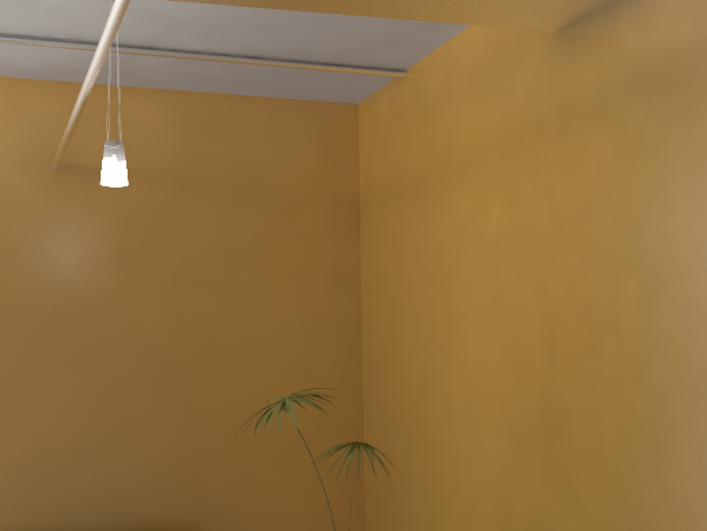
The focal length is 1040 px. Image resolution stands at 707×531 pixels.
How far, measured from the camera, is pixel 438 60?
7989mm

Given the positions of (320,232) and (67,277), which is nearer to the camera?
(67,277)

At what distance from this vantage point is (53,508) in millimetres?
8288

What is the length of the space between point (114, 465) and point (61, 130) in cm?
281

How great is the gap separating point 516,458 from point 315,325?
2.97m

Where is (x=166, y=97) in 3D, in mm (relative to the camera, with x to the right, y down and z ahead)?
(-1608, -1438, 8971)

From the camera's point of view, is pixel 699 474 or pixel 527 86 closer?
pixel 699 474

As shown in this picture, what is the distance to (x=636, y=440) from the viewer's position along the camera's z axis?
5529 mm

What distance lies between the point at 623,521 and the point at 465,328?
2164 mm

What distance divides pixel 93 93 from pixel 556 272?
4448mm

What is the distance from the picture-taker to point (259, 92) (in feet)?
29.9

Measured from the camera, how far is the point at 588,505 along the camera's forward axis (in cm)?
593

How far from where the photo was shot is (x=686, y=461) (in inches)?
202

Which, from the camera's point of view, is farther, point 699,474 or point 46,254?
point 46,254

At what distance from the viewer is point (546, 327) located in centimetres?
642

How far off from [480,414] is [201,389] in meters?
2.71

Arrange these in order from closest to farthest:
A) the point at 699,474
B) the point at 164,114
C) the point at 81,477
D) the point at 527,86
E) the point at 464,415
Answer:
1. the point at 699,474
2. the point at 527,86
3. the point at 464,415
4. the point at 81,477
5. the point at 164,114

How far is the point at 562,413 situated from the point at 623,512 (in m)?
0.78

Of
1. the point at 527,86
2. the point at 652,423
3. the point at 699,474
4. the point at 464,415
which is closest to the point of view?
the point at 699,474

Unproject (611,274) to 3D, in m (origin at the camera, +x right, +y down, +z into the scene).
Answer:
(1.43, 0.05, 5.79)

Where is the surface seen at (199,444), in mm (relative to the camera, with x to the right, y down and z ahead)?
(-1311, 1525, 8756)

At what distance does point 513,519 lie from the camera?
673 centimetres

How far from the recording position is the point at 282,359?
29.8ft
